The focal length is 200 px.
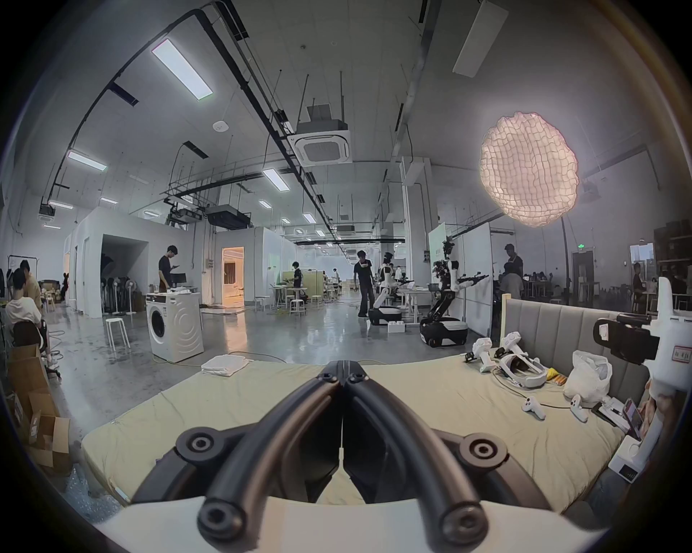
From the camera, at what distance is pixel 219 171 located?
5.60 m

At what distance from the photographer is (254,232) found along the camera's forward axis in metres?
6.83

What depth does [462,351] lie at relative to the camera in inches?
91.44

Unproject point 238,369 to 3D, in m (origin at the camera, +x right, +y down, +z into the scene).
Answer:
(-0.627, 0.533, 1.000)

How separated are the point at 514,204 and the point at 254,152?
6647 millimetres

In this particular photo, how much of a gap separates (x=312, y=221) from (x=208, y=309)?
4.80 meters

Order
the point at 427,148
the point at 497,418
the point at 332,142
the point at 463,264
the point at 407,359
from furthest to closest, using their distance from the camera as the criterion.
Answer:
the point at 427,148, the point at 463,264, the point at 332,142, the point at 407,359, the point at 497,418

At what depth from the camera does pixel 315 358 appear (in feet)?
8.19

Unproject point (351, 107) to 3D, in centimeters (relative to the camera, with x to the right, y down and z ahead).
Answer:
(12.3, -414.1, 384.1)

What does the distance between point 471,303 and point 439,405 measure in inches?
121.17

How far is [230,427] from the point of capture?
514mm

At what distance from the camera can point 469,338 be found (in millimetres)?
2770

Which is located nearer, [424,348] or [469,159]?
[424,348]

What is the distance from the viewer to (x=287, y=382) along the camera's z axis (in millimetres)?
917

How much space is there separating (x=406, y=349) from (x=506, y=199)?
2232 millimetres

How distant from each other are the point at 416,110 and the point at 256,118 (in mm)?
4004

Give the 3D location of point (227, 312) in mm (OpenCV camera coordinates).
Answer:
(-3500, 1044, 5323)

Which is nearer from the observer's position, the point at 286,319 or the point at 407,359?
the point at 407,359

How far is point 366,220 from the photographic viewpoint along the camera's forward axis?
7.77 metres

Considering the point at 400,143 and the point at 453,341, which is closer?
the point at 453,341

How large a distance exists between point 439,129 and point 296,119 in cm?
386.8

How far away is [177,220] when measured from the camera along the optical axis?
536.1 centimetres

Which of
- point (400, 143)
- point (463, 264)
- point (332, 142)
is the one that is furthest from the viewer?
point (400, 143)
